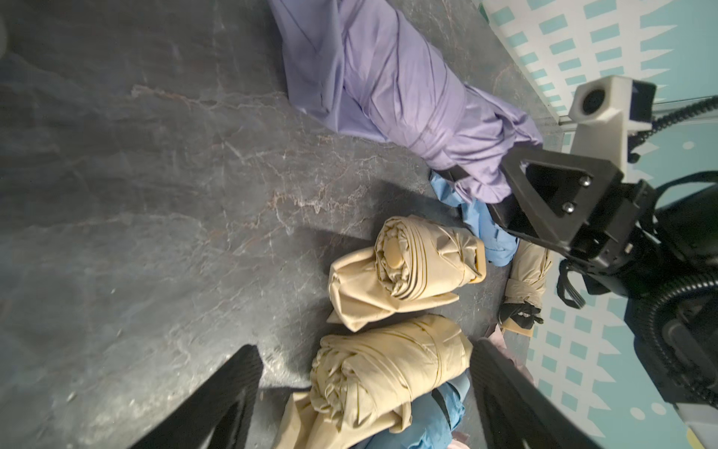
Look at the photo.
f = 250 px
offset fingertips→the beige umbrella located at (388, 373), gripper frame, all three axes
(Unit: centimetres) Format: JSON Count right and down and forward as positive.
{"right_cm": 1.9, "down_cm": 9.0, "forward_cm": 5.4}
